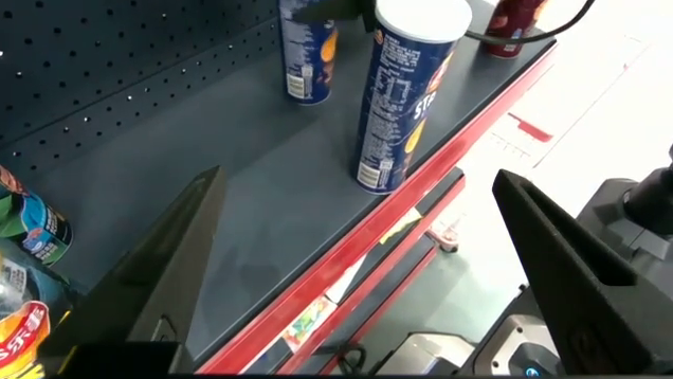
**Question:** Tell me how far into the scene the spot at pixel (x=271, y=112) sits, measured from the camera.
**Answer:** Looks like 18.4 in.

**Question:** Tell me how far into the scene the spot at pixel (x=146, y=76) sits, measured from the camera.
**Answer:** Looks like 16.0 in.

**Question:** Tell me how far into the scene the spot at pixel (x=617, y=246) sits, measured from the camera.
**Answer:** Looks like 20.5 in.

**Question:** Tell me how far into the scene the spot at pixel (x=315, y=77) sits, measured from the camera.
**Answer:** Looks like 17.8 in.

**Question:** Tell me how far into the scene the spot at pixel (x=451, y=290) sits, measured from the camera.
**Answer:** Looks like 52.1 in.

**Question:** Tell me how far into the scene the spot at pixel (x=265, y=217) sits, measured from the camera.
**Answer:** Looks like 15.1 in.

